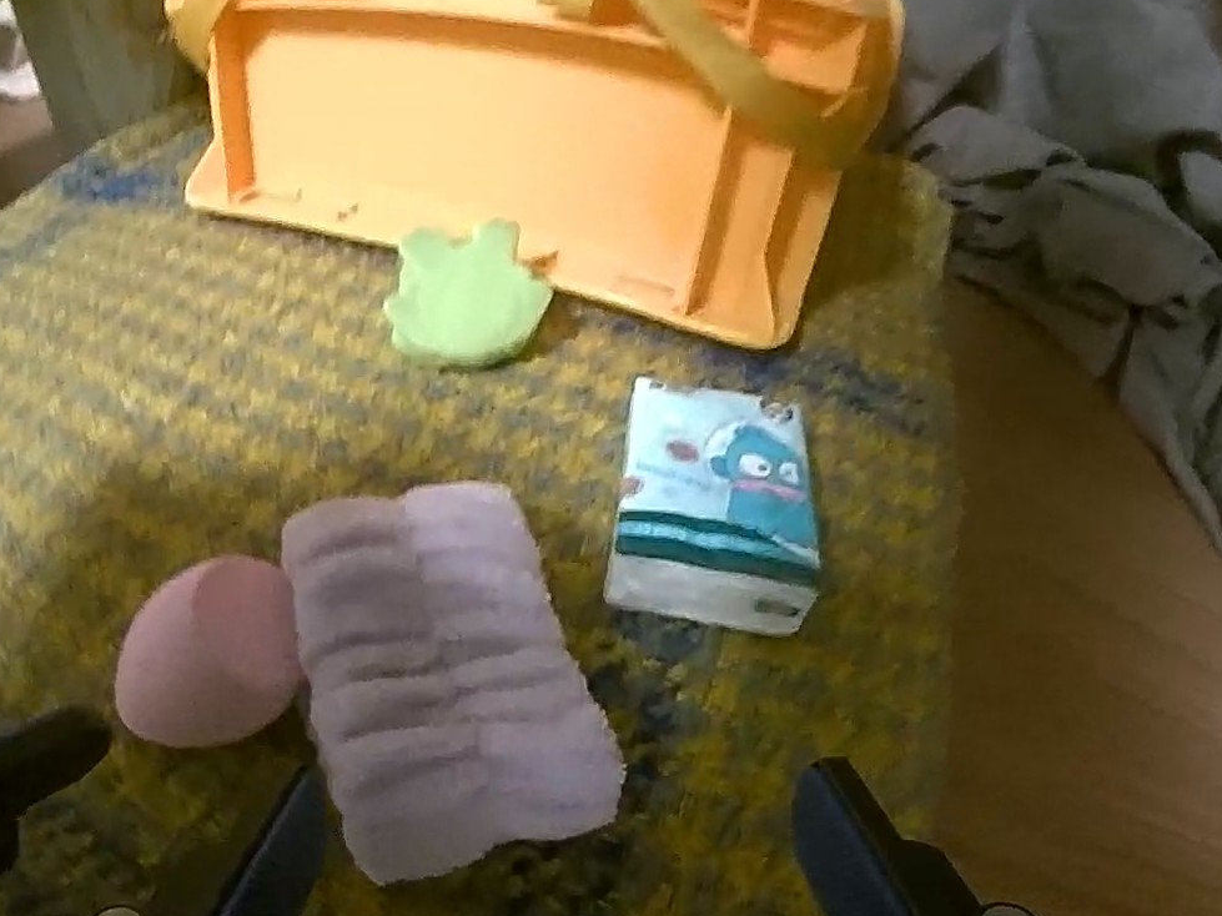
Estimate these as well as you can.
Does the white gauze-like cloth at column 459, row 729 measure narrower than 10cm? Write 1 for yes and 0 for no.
1
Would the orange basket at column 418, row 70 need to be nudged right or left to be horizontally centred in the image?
right
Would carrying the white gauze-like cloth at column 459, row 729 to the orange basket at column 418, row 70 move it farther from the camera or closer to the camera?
farther
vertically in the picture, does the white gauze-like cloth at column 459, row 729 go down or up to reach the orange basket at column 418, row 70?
up
